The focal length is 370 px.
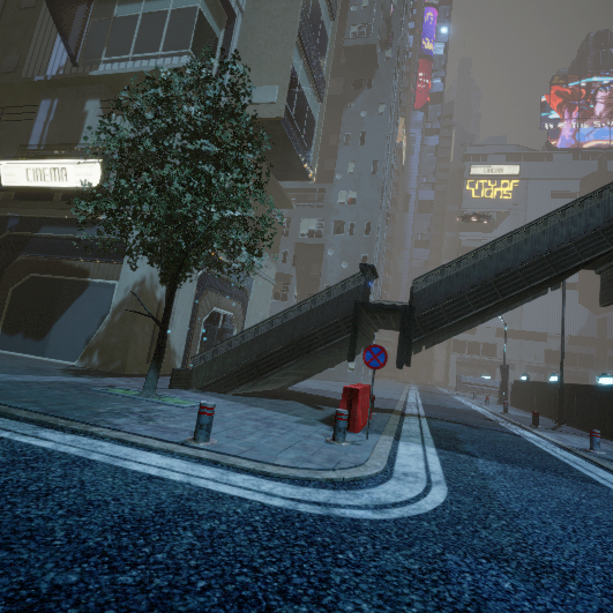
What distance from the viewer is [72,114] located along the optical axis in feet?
53.2

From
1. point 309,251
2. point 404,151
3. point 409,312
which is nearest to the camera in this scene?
point 409,312

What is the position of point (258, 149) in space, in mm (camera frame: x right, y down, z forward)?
(-1266, -4164, 9719)

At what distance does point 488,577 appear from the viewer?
280 centimetres

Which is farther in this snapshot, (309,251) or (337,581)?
(309,251)

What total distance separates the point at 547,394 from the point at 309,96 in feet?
71.8

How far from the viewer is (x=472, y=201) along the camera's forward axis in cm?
7396

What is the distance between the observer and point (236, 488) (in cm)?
395

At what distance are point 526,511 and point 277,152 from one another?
19216 mm

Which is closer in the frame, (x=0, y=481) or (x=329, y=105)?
(x=0, y=481)

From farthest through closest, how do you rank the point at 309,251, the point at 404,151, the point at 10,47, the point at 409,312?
the point at 404,151 → the point at 309,251 → the point at 10,47 → the point at 409,312

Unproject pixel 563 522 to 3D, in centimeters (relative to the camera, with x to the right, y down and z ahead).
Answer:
(295, 246, 419)

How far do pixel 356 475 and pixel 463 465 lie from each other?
254 centimetres

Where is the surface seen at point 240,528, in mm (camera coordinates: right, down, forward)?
(-534, 1817, 3099)

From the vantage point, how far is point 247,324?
2209 centimetres

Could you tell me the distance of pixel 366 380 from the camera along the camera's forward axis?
3649 centimetres

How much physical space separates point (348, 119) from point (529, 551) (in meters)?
37.9

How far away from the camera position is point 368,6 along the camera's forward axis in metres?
33.3

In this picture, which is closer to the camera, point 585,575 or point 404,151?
point 585,575

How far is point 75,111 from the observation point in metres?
16.2

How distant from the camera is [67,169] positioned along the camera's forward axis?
14499mm

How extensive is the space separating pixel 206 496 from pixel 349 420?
493 centimetres

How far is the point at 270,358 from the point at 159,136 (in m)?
6.62
